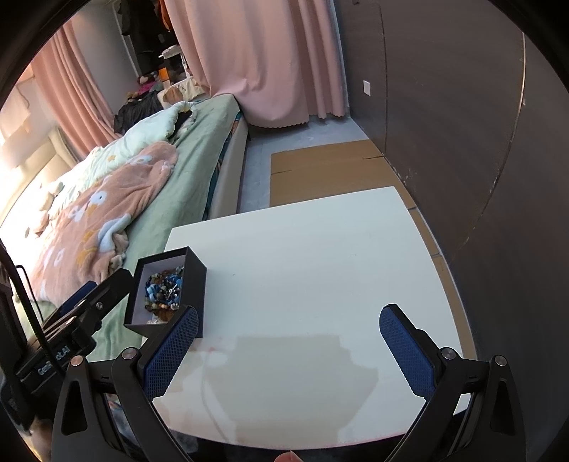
Prompt: depth from camera for the white table @ (302, 256)
A. 30.1 cm
B. 57.6 cm
Response: A. 30.1 cm

Prompt: Along the viewing direction, how far away is the black open box @ (196, 284)?
A. 55.0 cm
B. 27.9 cm
C. 108.7 cm
Response: B. 27.9 cm

Prompt: What is the depth value of the point at (335, 103)?
A. 237.2 cm
B. 133.4 cm
Response: B. 133.4 cm

Prompt: Estimate the distance between the camera and the point at (360, 101).
A. 115.7 cm
B. 423.4 cm
C. 60.5 cm
D. 221.3 cm
Response: A. 115.7 cm

